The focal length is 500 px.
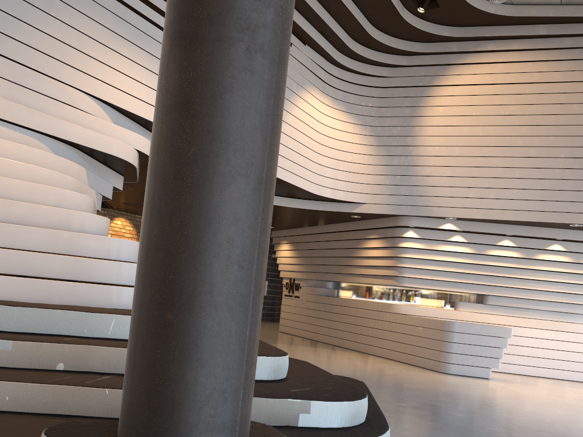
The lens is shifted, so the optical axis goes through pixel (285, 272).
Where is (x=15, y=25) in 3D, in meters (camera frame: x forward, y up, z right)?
(4.28, 2.11, -2.30)

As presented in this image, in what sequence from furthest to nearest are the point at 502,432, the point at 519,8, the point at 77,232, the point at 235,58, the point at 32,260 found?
the point at 519,8
the point at 502,432
the point at 77,232
the point at 32,260
the point at 235,58

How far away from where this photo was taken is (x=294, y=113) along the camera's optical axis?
809cm

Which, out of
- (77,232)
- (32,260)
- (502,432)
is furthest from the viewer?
(502,432)

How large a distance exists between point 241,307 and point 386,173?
8249 mm

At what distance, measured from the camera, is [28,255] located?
138 inches

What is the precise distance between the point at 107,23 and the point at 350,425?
4.53 metres

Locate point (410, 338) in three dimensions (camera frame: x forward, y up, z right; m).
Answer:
(9.38, -1.22, 2.33)

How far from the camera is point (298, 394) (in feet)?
10.0

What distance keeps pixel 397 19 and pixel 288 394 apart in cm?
738

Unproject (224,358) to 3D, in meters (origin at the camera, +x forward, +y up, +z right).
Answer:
(1.33, -0.23, -0.16)

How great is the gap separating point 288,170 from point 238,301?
22.8 feet

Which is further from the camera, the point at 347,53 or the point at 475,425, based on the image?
the point at 347,53

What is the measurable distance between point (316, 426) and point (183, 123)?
2.15 metres

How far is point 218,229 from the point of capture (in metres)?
1.32

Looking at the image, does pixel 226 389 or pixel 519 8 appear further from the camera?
pixel 519 8

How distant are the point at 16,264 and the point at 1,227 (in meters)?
0.28

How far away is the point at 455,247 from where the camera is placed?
30.3 feet

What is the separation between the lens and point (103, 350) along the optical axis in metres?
3.02

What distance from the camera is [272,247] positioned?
553 inches

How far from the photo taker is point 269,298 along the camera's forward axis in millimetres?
13974

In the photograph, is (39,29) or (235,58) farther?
(39,29)

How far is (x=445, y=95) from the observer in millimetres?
8905
